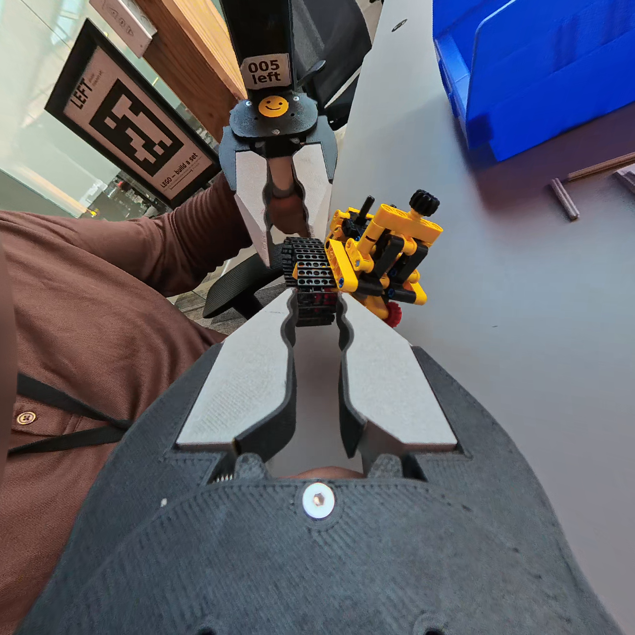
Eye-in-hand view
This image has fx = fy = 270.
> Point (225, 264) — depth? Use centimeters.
approximately 230.0 centimeters
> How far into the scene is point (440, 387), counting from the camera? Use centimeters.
approximately 7.9 centimeters
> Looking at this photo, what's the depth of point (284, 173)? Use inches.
approximately 9.3 inches
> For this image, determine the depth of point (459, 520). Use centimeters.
approximately 4.7 centimeters
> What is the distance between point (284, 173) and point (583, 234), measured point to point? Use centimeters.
approximately 22.1 centimeters
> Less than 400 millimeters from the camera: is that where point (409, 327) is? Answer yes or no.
yes
